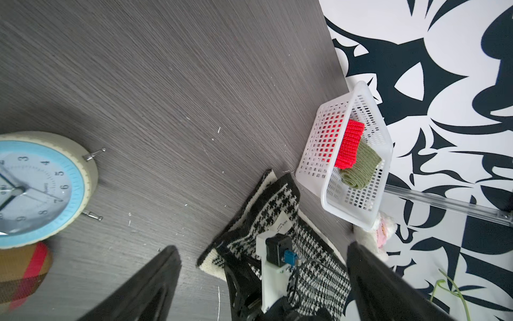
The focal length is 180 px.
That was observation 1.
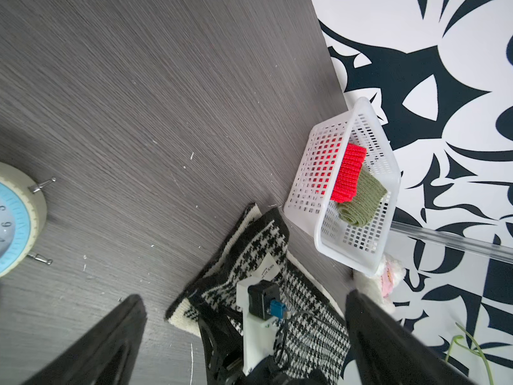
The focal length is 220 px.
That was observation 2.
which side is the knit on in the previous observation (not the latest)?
right
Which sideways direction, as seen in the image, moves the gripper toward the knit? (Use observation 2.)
right
